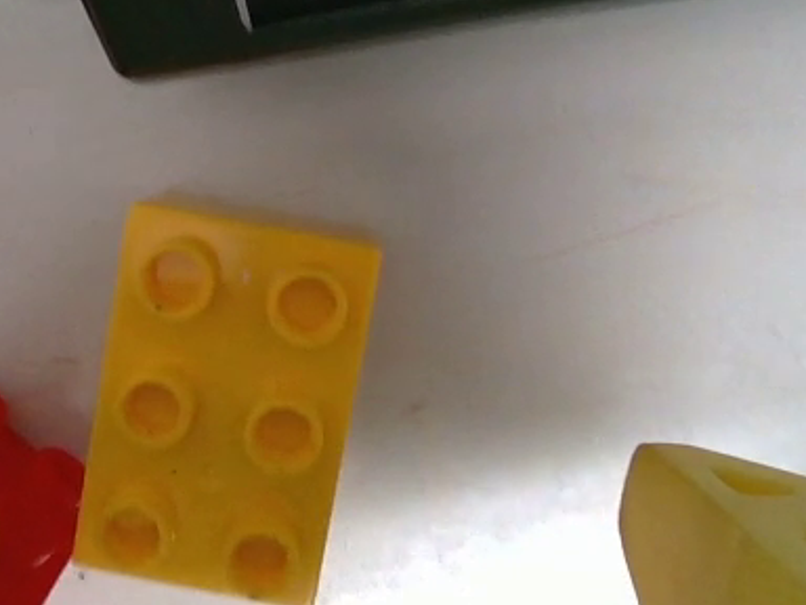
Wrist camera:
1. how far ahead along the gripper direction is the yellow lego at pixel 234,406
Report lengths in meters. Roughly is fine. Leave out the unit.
0.01
